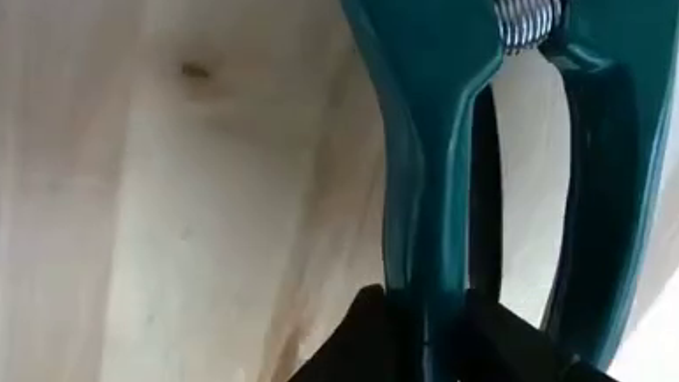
[request] depth from camera for the surface at [560, 50]
(in cm)
[reply] 8.6cm
[request] Need depth of the teal-handled pruning shears at pixel [616, 129] from the camera. (in cm)
[reply] 9.2cm
[request] The surface at [215, 14] and the surface at [542, 268]: which of them is farther from the lens?
[reply] the surface at [542, 268]
[request] Depth reading at the surface at [507, 286] in cm?
[reply] 14.2cm
[request] How much distance separates the camera from the surface at [554, 22] in cm?
[reply] 8.4cm
[request] Compute the depth of the surface at [519, 94] in camera coordinates. (in cm)
[reply] 12.0cm
[request] What's the distance from my viewpoint to the surface at [657, 359] in cm?
[reply] 16.2cm
